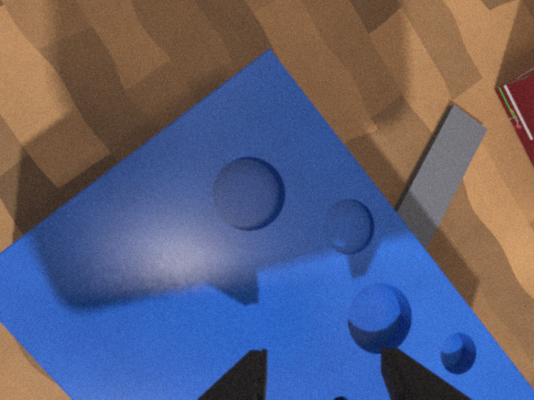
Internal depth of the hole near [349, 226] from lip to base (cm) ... 0.4
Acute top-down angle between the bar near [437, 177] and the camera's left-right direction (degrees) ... 59
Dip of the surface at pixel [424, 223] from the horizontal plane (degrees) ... 0
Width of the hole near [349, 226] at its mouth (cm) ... 2.0
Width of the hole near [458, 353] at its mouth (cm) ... 1.5
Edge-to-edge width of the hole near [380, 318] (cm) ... 2.5
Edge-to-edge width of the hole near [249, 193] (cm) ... 2.5
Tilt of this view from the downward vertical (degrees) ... 14
